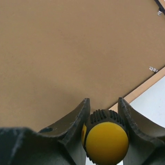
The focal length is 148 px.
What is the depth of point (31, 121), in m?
0.238
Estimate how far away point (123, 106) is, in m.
0.116
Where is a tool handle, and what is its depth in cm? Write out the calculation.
Position in the image: (106, 139)
Edge pixels: (81, 137), (128, 137)
Span in pixels = 128 - 81 = 47 px
True span ~ 2.9 cm
Distance = focal length * true span / span in pixels = 148 * 2.9 / 47 = 9.1 cm
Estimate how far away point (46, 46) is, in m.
0.267
